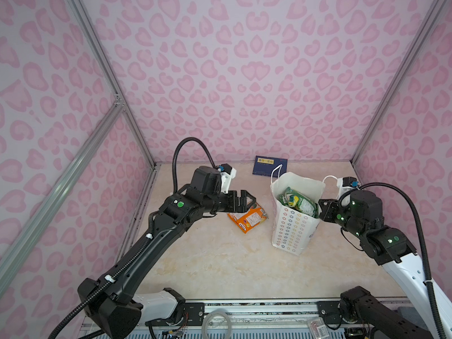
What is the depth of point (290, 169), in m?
1.21
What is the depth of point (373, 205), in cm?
49.4
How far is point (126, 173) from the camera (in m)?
1.01
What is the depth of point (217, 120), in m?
1.06
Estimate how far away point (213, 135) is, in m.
1.12
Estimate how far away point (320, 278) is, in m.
0.83
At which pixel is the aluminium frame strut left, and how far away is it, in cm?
(117, 110), 88.2 cm
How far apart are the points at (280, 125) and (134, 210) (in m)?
0.86
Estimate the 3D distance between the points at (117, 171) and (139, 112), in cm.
30.1
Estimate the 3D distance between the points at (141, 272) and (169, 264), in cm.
47.5
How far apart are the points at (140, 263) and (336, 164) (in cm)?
113.8
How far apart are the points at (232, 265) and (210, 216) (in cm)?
34.6
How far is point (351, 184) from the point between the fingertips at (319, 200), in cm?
13.8
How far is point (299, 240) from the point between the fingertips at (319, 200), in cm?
17.8
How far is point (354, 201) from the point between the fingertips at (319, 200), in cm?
20.6
